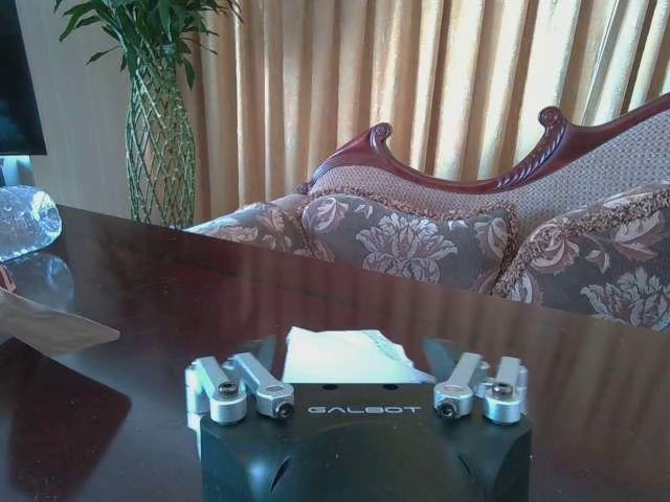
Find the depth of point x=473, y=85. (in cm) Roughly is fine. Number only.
182
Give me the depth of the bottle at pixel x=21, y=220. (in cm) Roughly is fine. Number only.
37
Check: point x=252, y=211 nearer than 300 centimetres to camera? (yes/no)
Yes.
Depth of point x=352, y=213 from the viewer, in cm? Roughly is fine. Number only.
136
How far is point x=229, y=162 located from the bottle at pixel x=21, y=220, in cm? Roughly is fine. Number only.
224
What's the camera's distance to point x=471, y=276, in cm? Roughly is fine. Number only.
123
